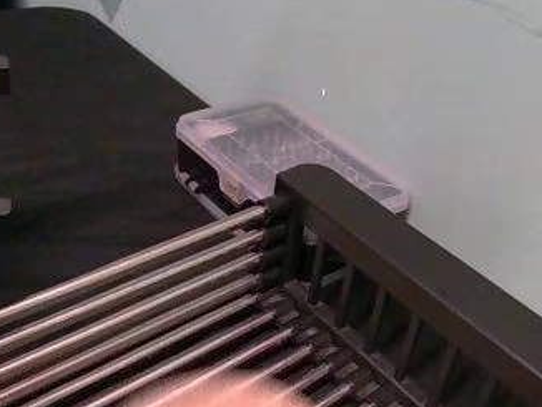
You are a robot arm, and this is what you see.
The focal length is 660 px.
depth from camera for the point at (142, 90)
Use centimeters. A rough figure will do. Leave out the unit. 62
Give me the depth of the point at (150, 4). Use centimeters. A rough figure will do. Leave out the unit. 65
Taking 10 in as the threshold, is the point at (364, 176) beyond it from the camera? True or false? true
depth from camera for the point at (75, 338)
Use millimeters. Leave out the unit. 309
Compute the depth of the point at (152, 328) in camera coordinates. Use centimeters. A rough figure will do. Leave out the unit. 34
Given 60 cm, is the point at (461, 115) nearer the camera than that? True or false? true
